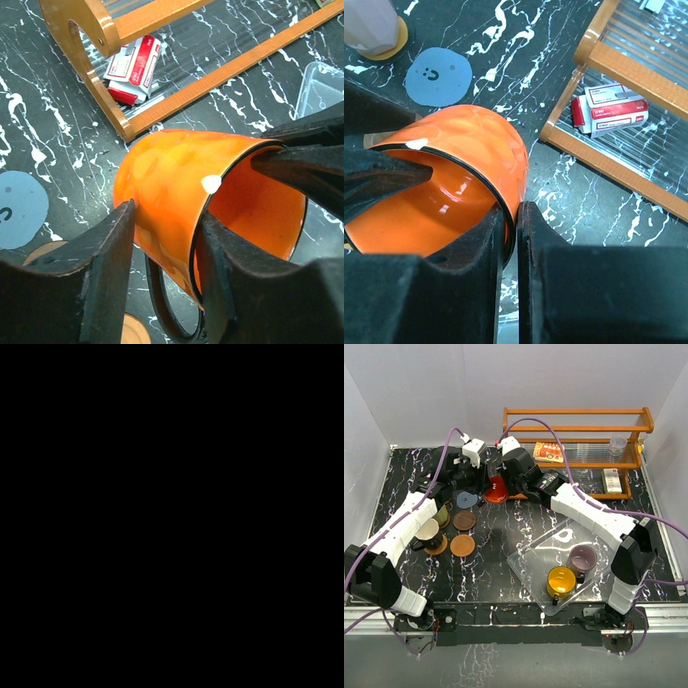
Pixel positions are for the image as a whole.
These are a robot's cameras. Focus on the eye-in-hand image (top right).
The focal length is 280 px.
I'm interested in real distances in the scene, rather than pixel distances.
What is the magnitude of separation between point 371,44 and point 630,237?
0.400 meters

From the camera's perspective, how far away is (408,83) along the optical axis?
0.380 meters

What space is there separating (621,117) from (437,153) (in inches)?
10.85

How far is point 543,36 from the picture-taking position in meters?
0.385

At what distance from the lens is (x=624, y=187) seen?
1.196ft

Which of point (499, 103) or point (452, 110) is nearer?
point (452, 110)

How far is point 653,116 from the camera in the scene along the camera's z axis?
0.372 m

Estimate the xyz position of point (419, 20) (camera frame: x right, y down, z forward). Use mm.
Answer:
(-131, -206, 390)

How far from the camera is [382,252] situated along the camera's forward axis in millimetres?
155

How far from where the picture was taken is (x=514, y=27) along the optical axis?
387 millimetres

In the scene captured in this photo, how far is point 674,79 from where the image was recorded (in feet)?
0.718

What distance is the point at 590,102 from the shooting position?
340mm

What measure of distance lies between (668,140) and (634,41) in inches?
7.60

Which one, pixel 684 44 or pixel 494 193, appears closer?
pixel 494 193

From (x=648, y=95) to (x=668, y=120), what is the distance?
0.613 ft

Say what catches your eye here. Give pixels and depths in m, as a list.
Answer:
- wooden rack (643, 79): 0.213 m
- cream cup (363, 25): 0.311 m
- blue-grey coaster (439, 76): 0.380 m
- red-and-white box (611, 106): 0.333 m
- orange-red cup (471, 136): 0.135 m

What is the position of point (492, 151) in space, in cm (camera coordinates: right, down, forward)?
(-1.1, -1.0, 13.8)

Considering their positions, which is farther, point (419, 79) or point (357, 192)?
point (419, 79)
